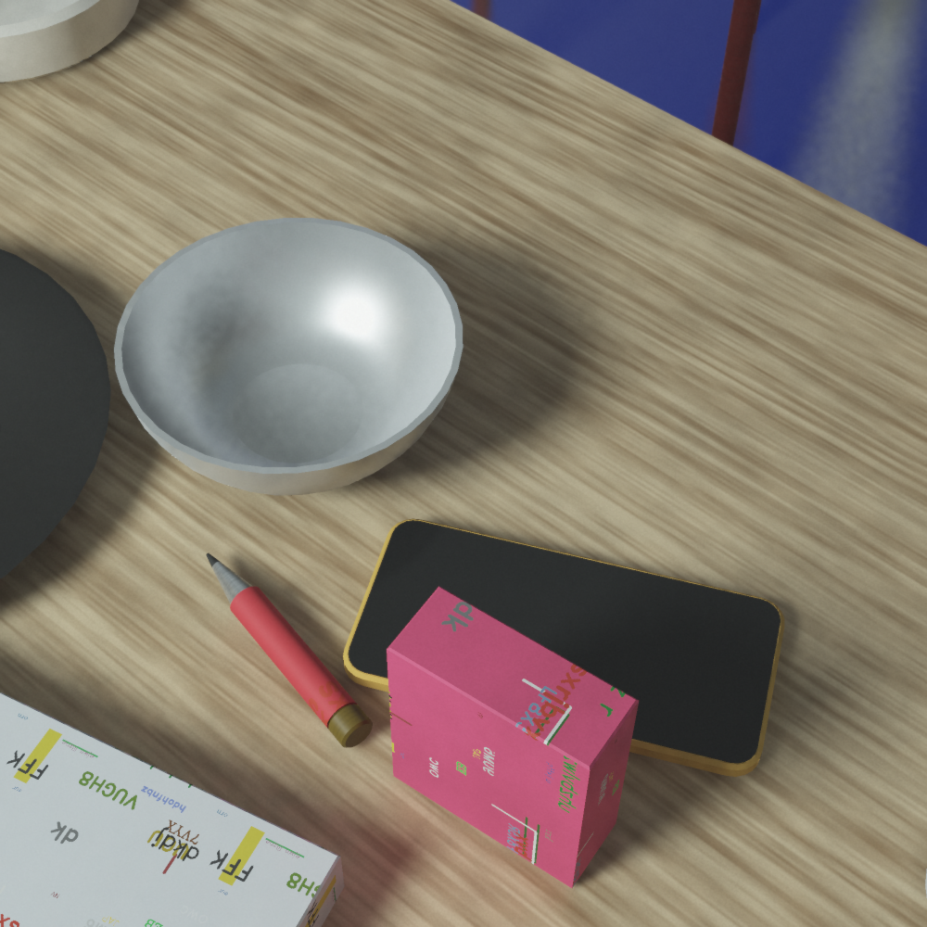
The segment joining the phone seen at 601,626 and the box seen at 508,734 has a length of 4.7 in.
The segment joining point 255,259 and the marker seen at 294,658 has a length of 7.6 in.
The segment joining point 411,706 and the bowl seen at 289,353 has a length of 8.8 in.
The segment joining point 358,328 and point 464,245 has a length of 3.3 in.
The segment joining point 806,596 and point 0,344 has a length of 14.3 in.
